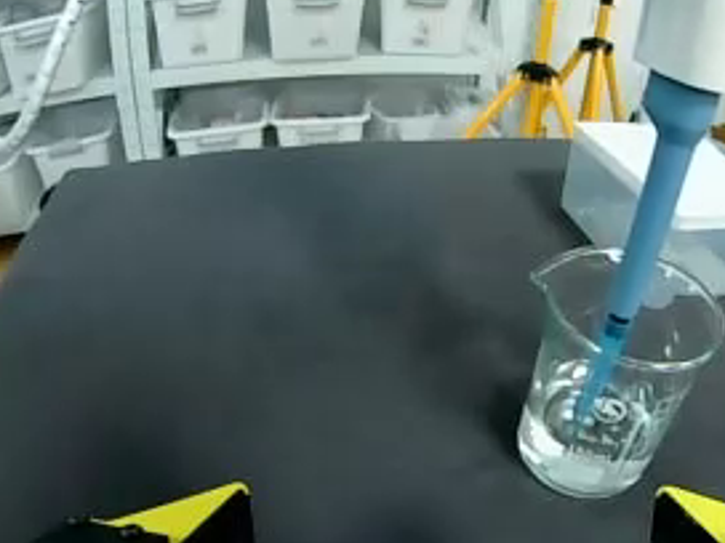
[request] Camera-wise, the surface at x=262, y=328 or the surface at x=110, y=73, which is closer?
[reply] The surface at x=262, y=328.
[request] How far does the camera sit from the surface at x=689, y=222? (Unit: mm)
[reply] 259mm.
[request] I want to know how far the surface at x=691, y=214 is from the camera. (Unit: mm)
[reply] 258mm.
